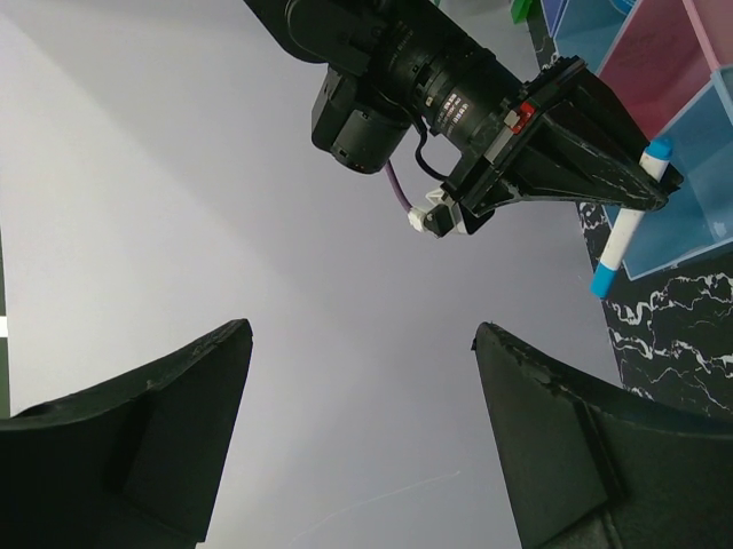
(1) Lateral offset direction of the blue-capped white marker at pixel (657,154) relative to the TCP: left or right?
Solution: right
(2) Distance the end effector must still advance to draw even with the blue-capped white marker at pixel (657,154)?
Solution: 11.6 centimetres
